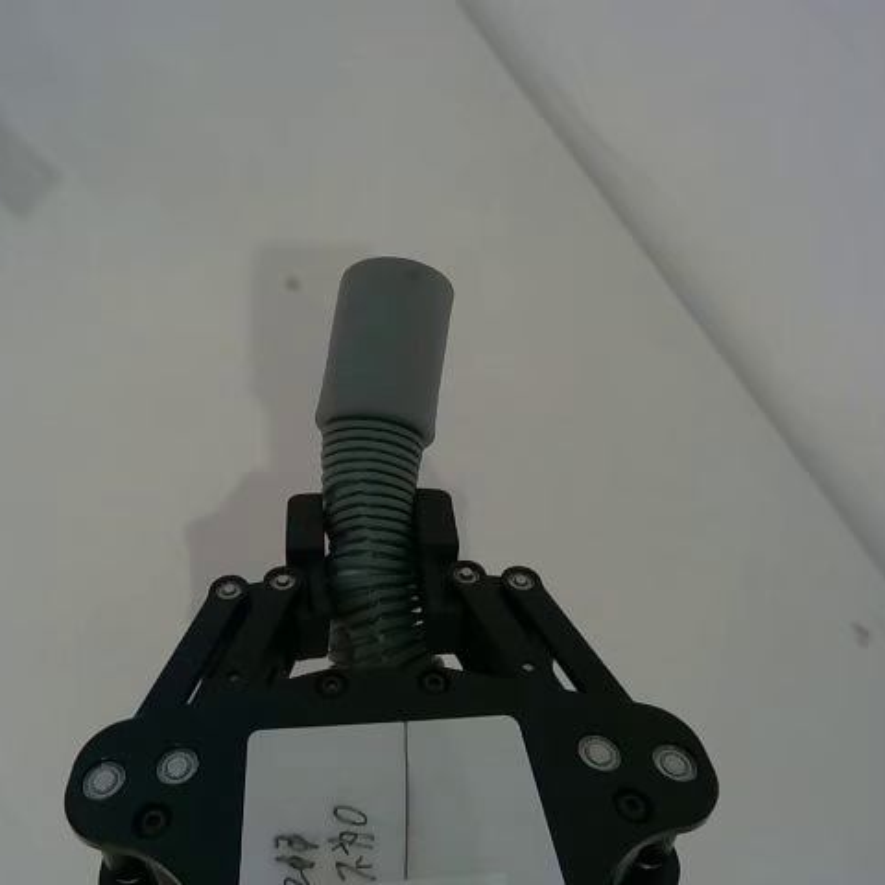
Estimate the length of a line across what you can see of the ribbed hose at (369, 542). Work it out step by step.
Actual size ≈ 1.8 cm
Opposite edges: (331, 543), (414, 542)
Size in pixels = √((414 − 331)² + (543 − 542)²) = 83 px
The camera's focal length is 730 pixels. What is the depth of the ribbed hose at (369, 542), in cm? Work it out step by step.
Distance from the camera = focal length × actual size ÷ size in pixels = 730 × 1.8 ÷ 83 = 15.8 cm
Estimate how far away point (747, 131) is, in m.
0.30
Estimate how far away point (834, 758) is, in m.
0.29
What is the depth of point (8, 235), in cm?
27.5
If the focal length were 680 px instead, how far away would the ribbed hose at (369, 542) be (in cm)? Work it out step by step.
Distance from the camera = focal length × actual size ÷ size in pixels = 680 × 1.8 ÷ 83 = 14.7 cm
